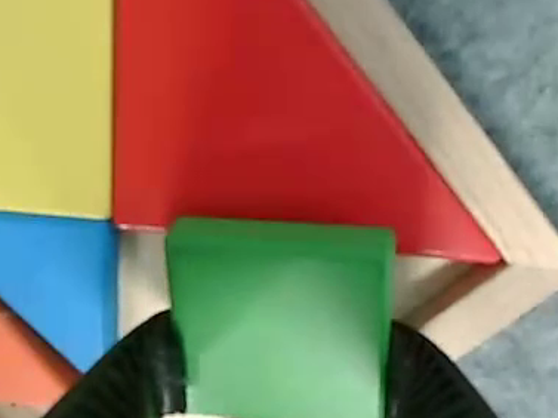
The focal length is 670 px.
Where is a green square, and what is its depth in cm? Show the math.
Position in the image: (280, 320)
Opposite edges: (172, 319), (389, 331)
Apparent size = sqrt((389 - 172)^2 + (331 - 319)^2) = 217 px
Actual size: about 3.6 cm
Depth = focal length * actual size / apparent size = 670 * 3.6 / 217 = 11.1 cm
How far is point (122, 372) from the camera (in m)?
0.099
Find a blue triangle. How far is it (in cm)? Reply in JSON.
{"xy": [33, 273], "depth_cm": 11.8}
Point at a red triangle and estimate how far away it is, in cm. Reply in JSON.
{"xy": [240, 79], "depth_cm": 10.7}
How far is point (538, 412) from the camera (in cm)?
13.9
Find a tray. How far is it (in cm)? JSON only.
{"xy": [449, 140], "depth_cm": 11.2}
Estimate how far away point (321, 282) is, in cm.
10.4
